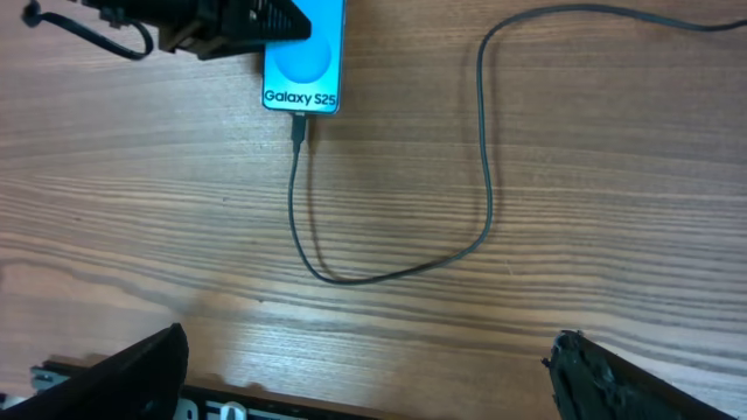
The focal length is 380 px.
**Question:** Align with the charger @ (349,281): left or right?
**Answer:** left

**Question:** In the approach direction, what's the distance between the fingertips and the charger @ (349,281)? Answer in cm.
**Answer:** approx. 22.9 centimetres

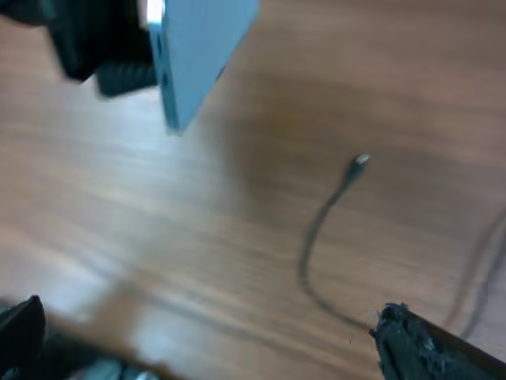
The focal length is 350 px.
**Question:** In the approach direction, what's the distance between the fingertips and the held phone @ (192,48)? Answer in cm.
**Answer:** approx. 10.3 centimetres

